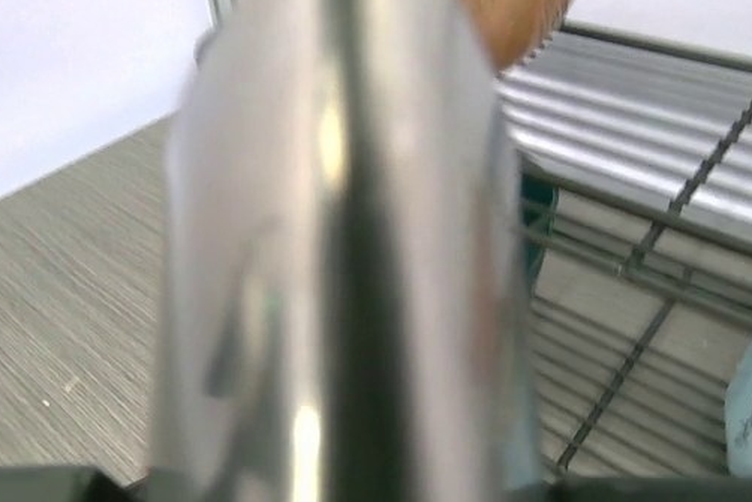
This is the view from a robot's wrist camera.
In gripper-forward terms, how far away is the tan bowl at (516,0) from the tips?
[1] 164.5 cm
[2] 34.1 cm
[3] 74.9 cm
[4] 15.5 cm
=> [4]
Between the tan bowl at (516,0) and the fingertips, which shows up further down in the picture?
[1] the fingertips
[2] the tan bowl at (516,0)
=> [1]
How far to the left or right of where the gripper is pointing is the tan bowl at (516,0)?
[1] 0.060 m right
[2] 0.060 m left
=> [1]
